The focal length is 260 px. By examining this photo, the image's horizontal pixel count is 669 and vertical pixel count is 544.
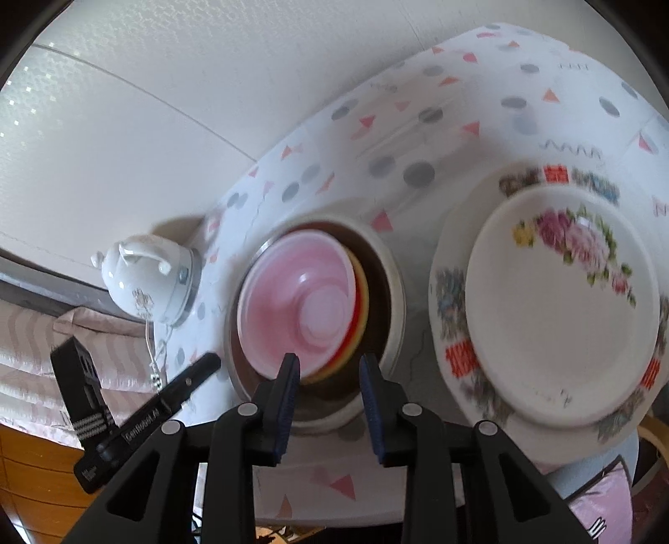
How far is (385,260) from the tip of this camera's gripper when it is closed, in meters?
0.068

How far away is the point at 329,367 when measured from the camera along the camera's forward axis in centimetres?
15.4

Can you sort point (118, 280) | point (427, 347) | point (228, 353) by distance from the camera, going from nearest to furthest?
point (427, 347), point (228, 353), point (118, 280)

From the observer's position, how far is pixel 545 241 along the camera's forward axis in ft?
0.370

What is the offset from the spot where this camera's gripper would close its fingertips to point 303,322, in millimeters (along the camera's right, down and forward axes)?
(-21, -9, 79)

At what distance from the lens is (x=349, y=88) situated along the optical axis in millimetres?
307

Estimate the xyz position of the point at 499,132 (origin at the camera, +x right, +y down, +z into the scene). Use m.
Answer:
(0.154, -0.142, 0.162)

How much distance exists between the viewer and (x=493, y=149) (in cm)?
16.6

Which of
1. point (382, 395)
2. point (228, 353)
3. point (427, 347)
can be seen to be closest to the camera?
point (382, 395)

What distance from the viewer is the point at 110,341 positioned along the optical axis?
46.6 cm

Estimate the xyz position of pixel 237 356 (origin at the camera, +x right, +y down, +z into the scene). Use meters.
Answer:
(-0.074, 0.055, 0.197)

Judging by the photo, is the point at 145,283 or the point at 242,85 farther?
the point at 145,283

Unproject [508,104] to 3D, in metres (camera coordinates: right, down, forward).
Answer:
(0.179, -0.183, 0.158)

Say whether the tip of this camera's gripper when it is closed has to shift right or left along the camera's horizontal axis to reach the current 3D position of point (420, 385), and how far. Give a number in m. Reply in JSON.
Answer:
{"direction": "right", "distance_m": 0.063}

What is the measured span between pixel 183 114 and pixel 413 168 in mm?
326

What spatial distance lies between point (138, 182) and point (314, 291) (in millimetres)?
373

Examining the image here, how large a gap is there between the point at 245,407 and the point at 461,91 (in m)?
0.334

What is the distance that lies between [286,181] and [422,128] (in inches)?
7.17

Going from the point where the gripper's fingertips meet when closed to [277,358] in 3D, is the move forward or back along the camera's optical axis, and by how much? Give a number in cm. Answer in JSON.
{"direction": "forward", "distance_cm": 5.6}

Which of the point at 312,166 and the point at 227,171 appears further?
the point at 227,171

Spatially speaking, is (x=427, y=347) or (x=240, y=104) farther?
(x=240, y=104)

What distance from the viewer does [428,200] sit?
19.7cm

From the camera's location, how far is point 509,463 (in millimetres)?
48

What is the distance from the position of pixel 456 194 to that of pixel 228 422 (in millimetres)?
213

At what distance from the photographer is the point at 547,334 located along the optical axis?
4.27 inches

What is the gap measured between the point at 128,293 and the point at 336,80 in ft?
1.473

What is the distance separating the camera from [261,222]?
0.319 metres
